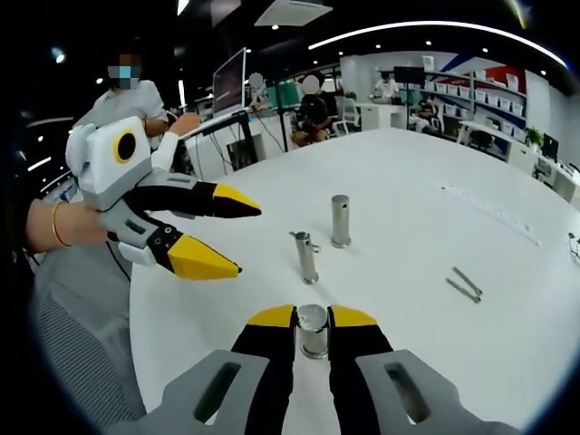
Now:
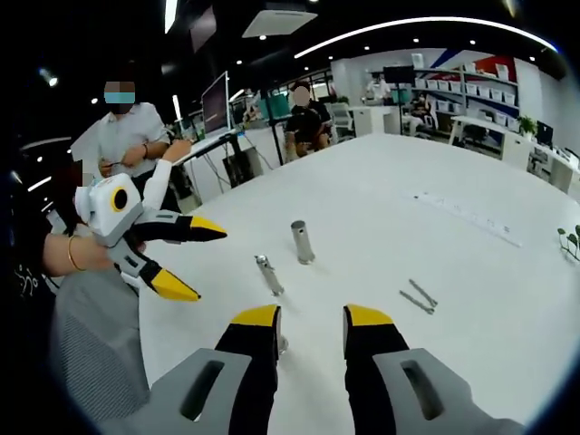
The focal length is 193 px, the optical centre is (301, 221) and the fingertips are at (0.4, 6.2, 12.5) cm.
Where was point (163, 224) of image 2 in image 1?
[176, 189]
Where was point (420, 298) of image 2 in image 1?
[465, 286]
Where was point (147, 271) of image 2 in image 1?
[159, 239]
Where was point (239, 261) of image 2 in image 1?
[264, 246]
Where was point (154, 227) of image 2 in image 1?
[163, 193]
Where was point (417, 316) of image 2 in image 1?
[464, 304]
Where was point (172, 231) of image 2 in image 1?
[187, 200]
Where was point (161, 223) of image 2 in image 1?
[174, 188]
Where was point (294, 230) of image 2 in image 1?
[336, 205]
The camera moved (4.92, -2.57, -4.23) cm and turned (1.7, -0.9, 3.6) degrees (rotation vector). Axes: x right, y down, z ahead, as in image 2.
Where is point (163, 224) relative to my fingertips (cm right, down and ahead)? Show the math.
Match in image 1: (176, 189)
Lens distortion: too large to triangulate
Depth by eye ≈ 19.1 cm
Right of the camera ≈ -16.8 cm
Down from the camera ≈ 0.3 cm
Offset = (right, down, depth) − fingertips = (-16.8, 0.3, 19.1) − (0.4, 6.2, 12.5) = (-17.2, -5.9, 6.6) cm
Is that point where the fingertips would close? no
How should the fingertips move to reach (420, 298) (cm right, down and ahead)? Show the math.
Match in image 1: (465, 286)
Lens distortion: too large to triangulate
Depth by eye ≈ 18.8 cm
Right of the camera ≈ 14.4 cm
Down from the camera ≈ 9.3 cm
Offset = (right, down, depth) − fingertips = (14.4, 9.3, 18.8) − (0.4, 6.2, 12.5) = (14.0, 3.1, 6.3) cm
Is that point where the fingertips would close? no
